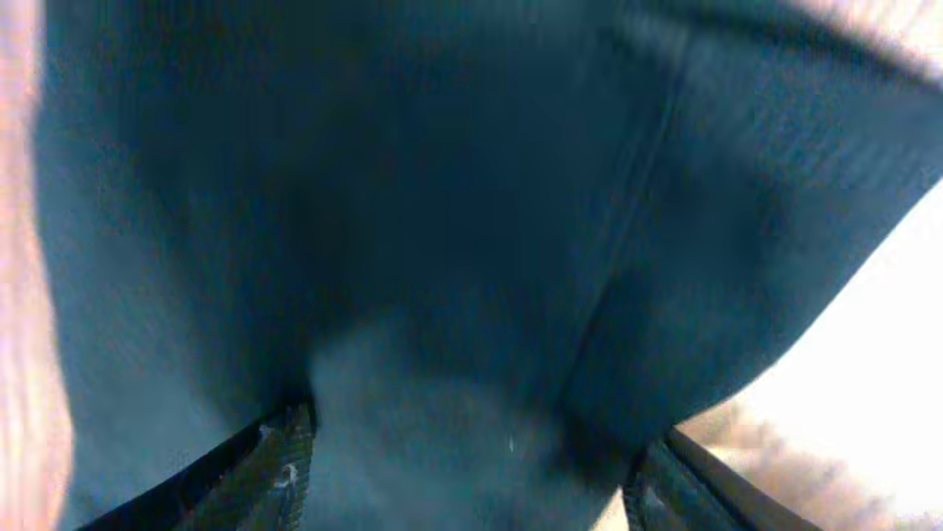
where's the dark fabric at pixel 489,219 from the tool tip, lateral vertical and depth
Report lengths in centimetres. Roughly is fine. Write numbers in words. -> Zero centimetres to the right / four centimetres up / one centimetre forward.
